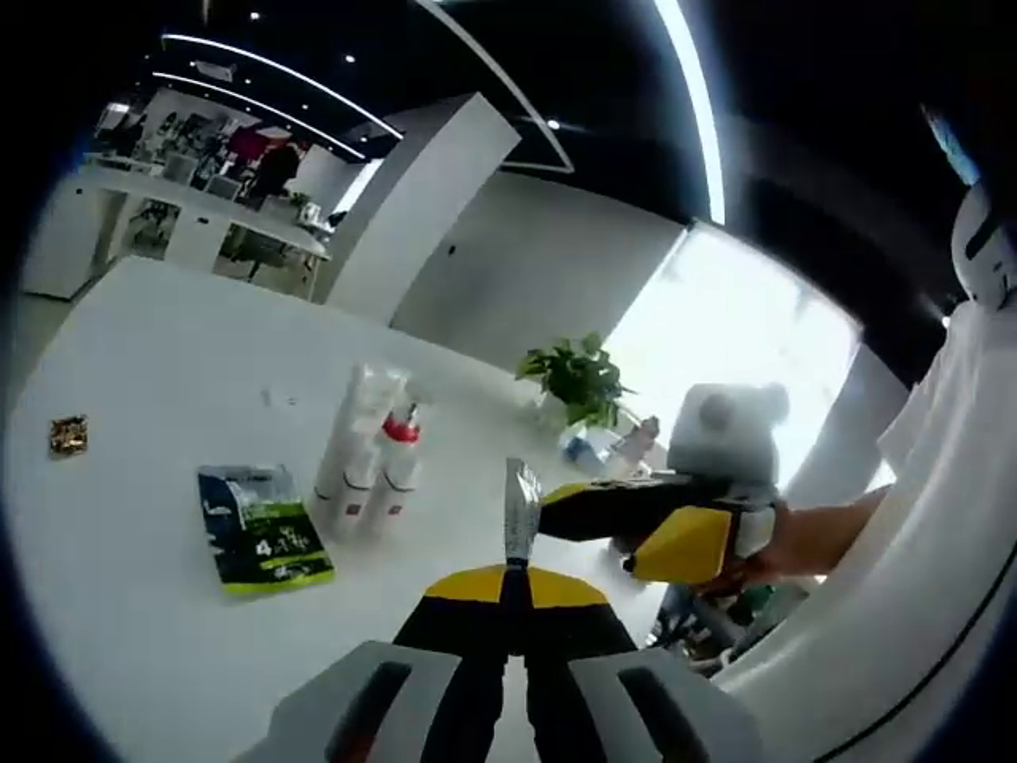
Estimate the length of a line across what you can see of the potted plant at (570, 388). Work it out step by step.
Physical size ≈ 26.8 cm
Edges: (544, 399), (618, 370)
Size in the image = √((618 - 544)² + (399 - 370)²) = 79 px
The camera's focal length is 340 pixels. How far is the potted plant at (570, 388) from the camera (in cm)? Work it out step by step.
Distance = focal length · physical size / size in the image = 340 · 26.8 / 79 = 115.3 cm
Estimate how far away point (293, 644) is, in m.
0.171
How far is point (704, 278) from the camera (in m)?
2.184
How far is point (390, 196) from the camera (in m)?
1.995
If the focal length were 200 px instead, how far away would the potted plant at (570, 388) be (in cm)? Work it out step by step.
Distance = focal length · physical size / size in the image = 200 · 26.8 / 79 = 67.8 cm
